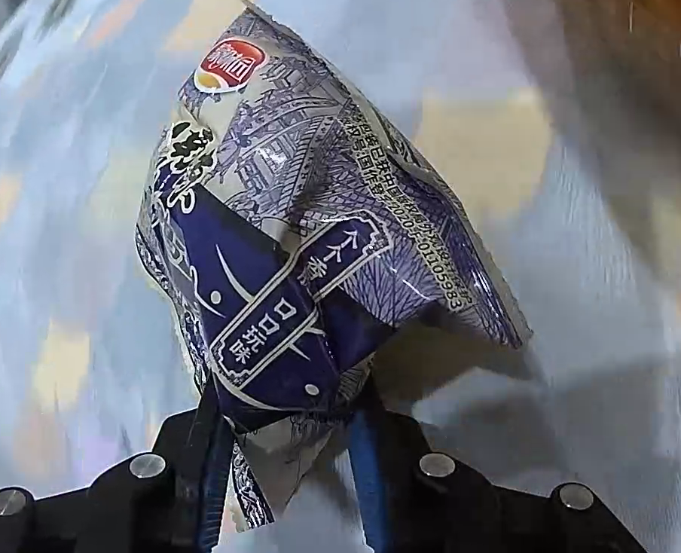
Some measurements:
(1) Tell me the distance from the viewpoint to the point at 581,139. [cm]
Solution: 11 centimeters.
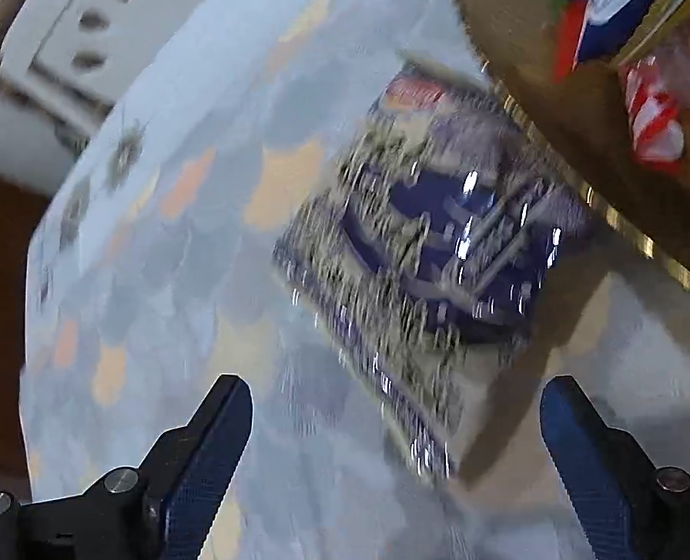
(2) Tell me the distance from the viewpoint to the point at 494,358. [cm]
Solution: 13 centimeters.
